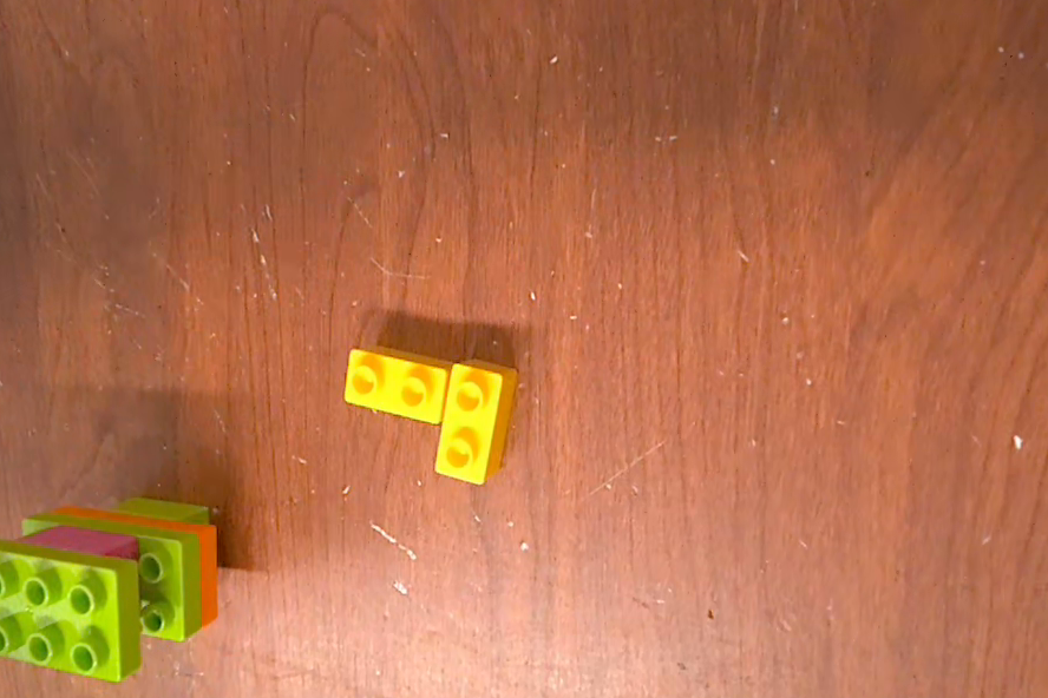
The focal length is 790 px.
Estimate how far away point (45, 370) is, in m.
0.303
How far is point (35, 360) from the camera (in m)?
0.303
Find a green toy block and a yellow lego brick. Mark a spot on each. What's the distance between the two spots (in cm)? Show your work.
Green toy block: at (38, 603), depth ≈ 24.9 cm
Yellow lego brick: at (478, 412), depth ≈ 22.9 cm
Offset across the image ≈ 14.8 cm
Depth offset = 24.9 − 22.9 = 2.0 cm
Total distance = √(offset across the image² + depth offset²) = √(14.8² + 2.0²) = 14.9 cm
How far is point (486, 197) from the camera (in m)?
0.242
